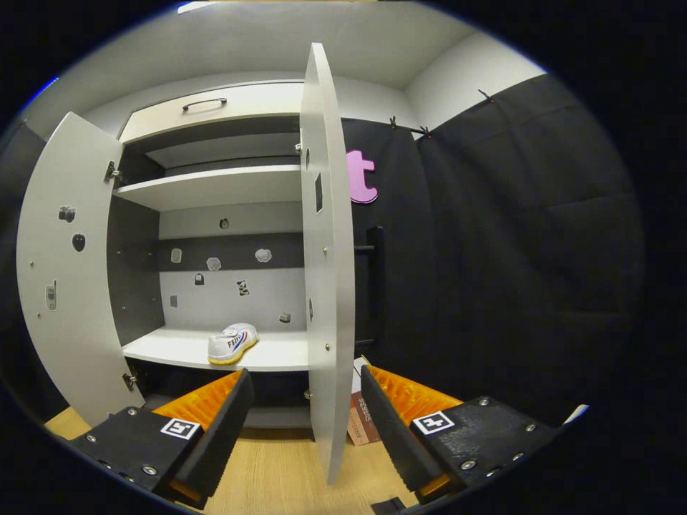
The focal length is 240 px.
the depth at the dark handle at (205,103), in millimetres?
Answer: approx. 378 mm
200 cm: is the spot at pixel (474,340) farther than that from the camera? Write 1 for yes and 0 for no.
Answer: 0
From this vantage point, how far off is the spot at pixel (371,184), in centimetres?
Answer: approx. 100.9 cm
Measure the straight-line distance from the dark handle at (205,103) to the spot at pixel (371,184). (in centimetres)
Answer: approx. 79.0 cm
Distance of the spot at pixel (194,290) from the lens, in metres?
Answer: approx. 0.625 m
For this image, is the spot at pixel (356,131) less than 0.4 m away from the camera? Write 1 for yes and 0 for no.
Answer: 0
